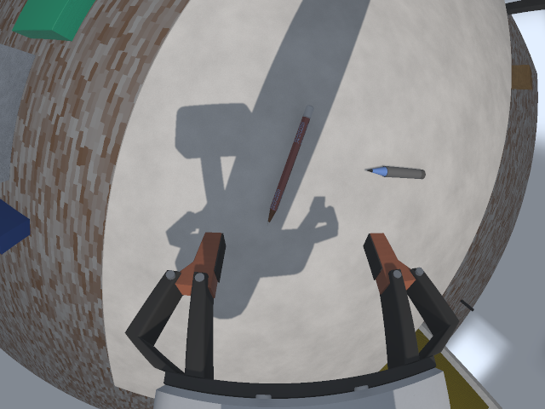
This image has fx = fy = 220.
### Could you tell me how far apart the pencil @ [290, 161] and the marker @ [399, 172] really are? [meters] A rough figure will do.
0.12

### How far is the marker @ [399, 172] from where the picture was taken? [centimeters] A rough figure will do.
21

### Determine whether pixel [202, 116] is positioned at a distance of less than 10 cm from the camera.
Nope

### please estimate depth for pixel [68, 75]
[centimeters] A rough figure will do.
70

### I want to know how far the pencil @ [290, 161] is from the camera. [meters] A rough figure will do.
0.19

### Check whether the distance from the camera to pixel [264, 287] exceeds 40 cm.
Nope

